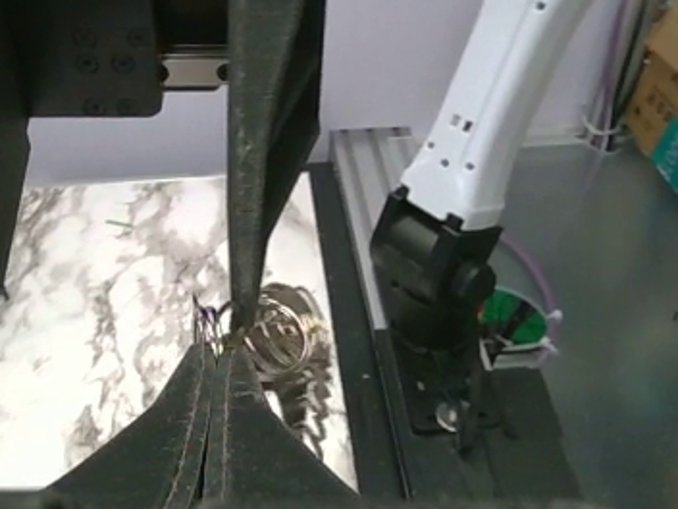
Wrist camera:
camera range to the point at (638, 91) (centimeters) ... 83
the point at (361, 247) vs the point at (443, 457) closest ... point at (443, 457)
the point at (141, 359) distance from viewpoint (centimeters) ... 63
the point at (534, 238) depth value (centimeters) ... 76
straight-line distance the point at (443, 457) to the point at (638, 91) (centimeters) ... 48
the point at (355, 64) depth (from camera) (centimeters) ... 83
lens-to-point at (445, 421) distance (centimeters) ... 60
